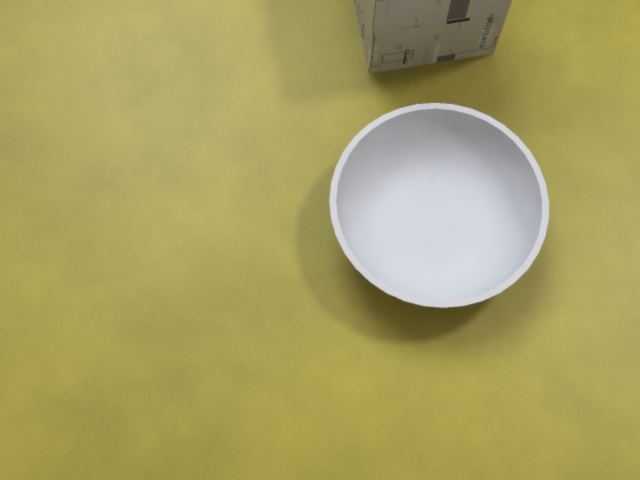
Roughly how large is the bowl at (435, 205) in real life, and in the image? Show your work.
Actual size ~ 9.8 cm
Endpoints: (330, 205), (548, 205)
Size in the image = 548 - 330 = 218 px
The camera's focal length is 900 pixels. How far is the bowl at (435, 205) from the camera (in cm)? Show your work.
Distance = focal length * actual size / size in the image = 900 * 9.8 / 218 = 40.5 cm
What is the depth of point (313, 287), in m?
0.42
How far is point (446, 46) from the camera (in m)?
0.45
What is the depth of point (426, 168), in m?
0.44
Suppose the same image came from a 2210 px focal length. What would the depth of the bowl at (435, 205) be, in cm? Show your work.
Distance = focal length * actual size / size in the image = 2210 * 9.8 / 218 = 99.3 cm
